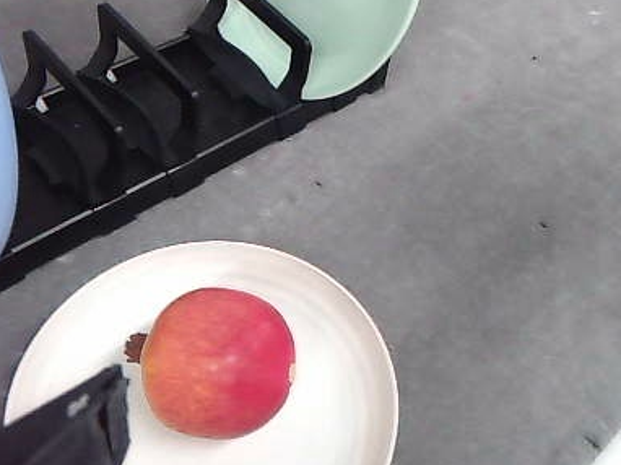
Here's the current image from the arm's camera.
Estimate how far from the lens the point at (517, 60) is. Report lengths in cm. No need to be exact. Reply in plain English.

The point at (517, 60) has a depth from the camera of 64cm.

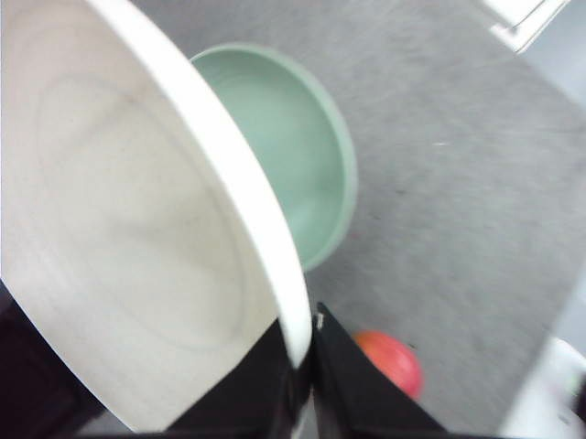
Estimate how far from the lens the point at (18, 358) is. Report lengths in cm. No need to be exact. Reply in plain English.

The point at (18, 358) has a depth from the camera of 34cm.

